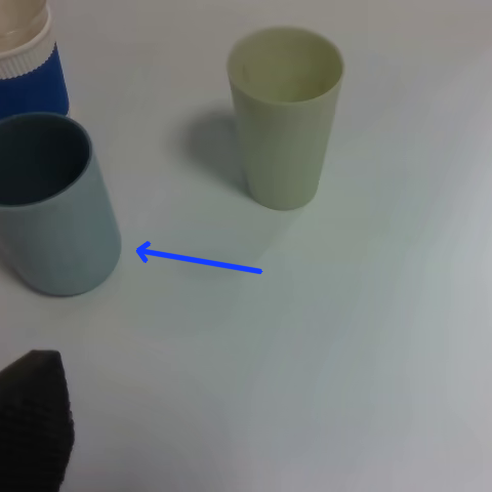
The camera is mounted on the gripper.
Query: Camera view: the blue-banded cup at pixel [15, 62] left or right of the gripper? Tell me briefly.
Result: Left, I think.
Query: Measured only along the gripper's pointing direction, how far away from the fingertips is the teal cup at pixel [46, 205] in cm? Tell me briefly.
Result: 20.4 cm from the fingertips.
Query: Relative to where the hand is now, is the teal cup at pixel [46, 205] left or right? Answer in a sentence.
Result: I'm going with left.
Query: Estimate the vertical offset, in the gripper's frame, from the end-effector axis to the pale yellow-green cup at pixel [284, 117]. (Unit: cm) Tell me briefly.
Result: Roughly 0.8 cm up.
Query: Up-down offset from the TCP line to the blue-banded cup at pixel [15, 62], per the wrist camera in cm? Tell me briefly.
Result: Just 3.1 cm up.
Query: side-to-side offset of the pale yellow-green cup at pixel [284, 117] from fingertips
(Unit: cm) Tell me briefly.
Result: Best guess: 1.3 cm left.
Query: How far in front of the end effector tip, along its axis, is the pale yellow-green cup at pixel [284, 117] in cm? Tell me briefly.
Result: Close to 26.2 cm.
